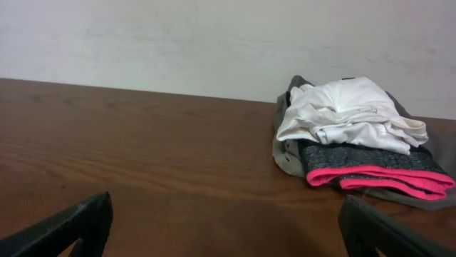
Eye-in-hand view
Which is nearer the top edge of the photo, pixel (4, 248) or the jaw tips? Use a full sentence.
The jaw tips are nearer the top of the photo than pixel (4, 248).

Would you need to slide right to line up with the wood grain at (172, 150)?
no

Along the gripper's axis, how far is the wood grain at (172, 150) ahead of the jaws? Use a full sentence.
The forward offset of the wood grain at (172, 150) from the gripper's fingertips along the approach axis is 0.286 m.

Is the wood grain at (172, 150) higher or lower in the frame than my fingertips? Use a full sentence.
In the frame, the wood grain at (172, 150) appears higher than the fingertips.

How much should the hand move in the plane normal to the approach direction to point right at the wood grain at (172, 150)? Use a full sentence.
To line the gripper up with the wood grain at (172, 150) in its own frame, it should move 0.098 m left and 0.137 m down.

